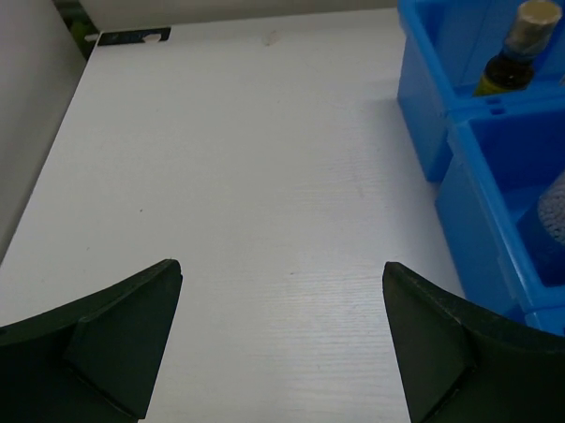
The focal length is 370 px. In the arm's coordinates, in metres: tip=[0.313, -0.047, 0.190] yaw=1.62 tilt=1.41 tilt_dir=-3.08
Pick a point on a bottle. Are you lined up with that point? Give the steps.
Bottle: pixel (509, 72)
Going straight down, the gripper lands at: (301, 357)
Error right in the image ≈ 0.169 m
Error up in the image ≈ 0.188 m
Image right, in the arm's axes = (cos(yaw), sin(yaw)) = (cos(1.62), sin(1.62)) = (-0.049, 0.999)
Image up, in the arm's axes = (-sin(yaw), cos(yaw)) = (-0.999, -0.049)
Move = error right * image right + error up * image up = 0.169 * (-0.049, 0.999) + 0.188 * (-0.999, -0.049) = (-0.196, 0.160) m
Goal = tip + move = (0.313, -0.047) + (-0.196, 0.160) = (0.117, 0.113) m
Length of the move = sqrt((-0.196)^2 + 0.160^2) = 0.253 m
Lined up (within 0.02 m)? 0.253 >= 0.02, so no
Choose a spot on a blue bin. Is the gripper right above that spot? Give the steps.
Blue bin: pixel (453, 35)
Going straight down, the gripper lands at: (301, 357)
Error right in the image ≈ 0.161 m
Error up in the image ≈ 0.298 m
Image right, in the arm's axes = (cos(yaw), sin(yaw)) = (cos(1.62), sin(1.62)) = (-0.049, 0.999)
Image up, in the arm's axes = (-sin(yaw), cos(yaw)) = (-0.999, -0.049)
Move = error right * image right + error up * image up = 0.161 * (-0.049, 0.999) + 0.298 * (-0.999, -0.049) = (-0.306, 0.146) m
Goal = tip + move = (0.313, -0.047) + (-0.306, 0.146) = (0.007, 0.099) m
Length of the move = sqrt((-0.306)^2 + 0.146^2) = 0.339 m
Lined up (within 0.02 m)? 0.339 >= 0.02, so no
